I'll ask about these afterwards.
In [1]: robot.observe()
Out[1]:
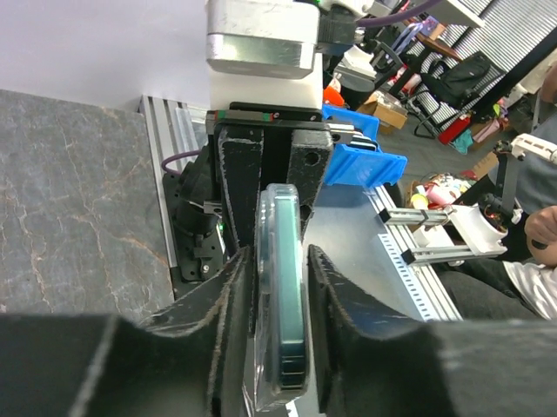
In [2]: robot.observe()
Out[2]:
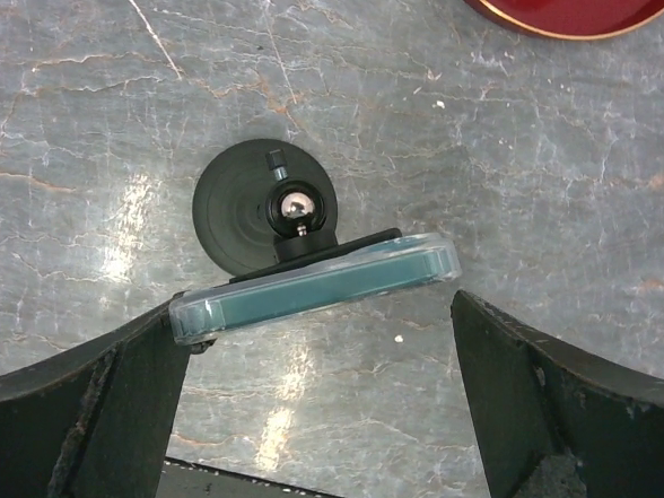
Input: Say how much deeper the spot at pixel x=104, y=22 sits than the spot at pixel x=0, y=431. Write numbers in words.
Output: twenty-six centimetres
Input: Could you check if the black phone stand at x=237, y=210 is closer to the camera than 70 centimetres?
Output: yes
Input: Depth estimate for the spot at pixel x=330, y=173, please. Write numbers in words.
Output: thirty-six centimetres
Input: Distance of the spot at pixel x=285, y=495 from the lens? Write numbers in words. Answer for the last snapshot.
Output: thirty-eight centimetres
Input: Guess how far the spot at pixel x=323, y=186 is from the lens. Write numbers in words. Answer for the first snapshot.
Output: seventy-seven centimetres
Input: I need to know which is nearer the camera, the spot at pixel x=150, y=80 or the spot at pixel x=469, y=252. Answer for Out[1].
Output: the spot at pixel x=150, y=80
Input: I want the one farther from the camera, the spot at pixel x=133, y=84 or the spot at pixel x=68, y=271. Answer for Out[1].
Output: the spot at pixel x=133, y=84
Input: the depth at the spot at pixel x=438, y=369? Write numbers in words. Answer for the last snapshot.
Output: thirty-nine centimetres
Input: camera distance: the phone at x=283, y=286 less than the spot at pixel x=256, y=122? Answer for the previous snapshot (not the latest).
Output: yes
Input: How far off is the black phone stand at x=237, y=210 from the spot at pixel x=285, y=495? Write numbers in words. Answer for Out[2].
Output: twenty-five centimetres
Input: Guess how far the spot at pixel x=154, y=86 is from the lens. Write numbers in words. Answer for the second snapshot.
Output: thirty-three centimetres
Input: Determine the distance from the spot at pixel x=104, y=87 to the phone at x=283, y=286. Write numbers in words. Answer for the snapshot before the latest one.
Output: sixty-six centimetres
